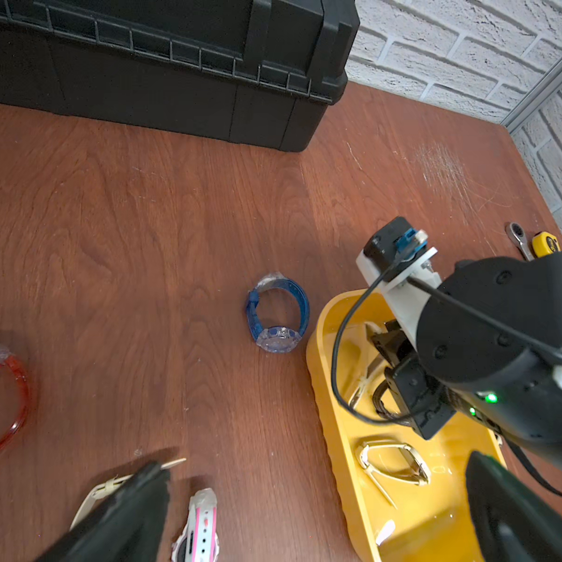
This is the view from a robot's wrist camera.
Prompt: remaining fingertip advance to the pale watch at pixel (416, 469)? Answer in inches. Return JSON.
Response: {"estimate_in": 5.8}

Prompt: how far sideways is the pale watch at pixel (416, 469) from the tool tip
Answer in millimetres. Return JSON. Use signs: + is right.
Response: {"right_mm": 96}

